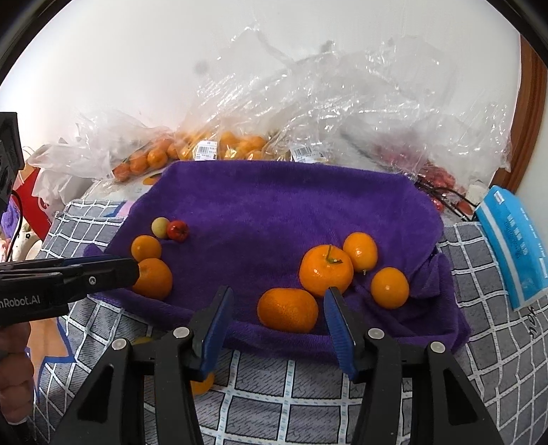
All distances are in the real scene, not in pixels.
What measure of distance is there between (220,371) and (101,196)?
0.384 metres

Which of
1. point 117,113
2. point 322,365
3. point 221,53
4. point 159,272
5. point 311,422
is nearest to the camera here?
point 311,422

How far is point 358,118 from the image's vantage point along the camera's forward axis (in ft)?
0.743

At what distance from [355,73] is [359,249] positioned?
0.673 feet

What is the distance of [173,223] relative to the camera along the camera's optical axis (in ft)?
0.701

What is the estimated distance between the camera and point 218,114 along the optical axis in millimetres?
312

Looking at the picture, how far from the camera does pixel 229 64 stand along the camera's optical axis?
257 mm

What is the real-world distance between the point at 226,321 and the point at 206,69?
1.363 feet

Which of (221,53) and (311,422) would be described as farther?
(221,53)

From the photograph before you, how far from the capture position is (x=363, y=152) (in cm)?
25.4

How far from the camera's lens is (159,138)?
0.367 meters

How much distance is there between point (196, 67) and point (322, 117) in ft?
0.883

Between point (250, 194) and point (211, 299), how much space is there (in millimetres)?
145

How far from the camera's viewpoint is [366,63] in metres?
0.189

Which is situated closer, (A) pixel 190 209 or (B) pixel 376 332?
(B) pixel 376 332

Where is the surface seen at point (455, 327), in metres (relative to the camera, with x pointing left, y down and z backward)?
(-0.135, 0.075, -0.105)

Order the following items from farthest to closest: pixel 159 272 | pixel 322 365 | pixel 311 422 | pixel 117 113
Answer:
pixel 117 113, pixel 159 272, pixel 322 365, pixel 311 422

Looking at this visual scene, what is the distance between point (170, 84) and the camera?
34.3 centimetres

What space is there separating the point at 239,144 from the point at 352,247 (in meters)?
0.228

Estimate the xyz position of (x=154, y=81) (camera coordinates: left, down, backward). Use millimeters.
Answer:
(250, -300, -338)

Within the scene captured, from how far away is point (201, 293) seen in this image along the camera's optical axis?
18.0 centimetres

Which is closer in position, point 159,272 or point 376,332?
point 376,332

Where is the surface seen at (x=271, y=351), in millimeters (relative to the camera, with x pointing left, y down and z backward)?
(2, 89, -132)
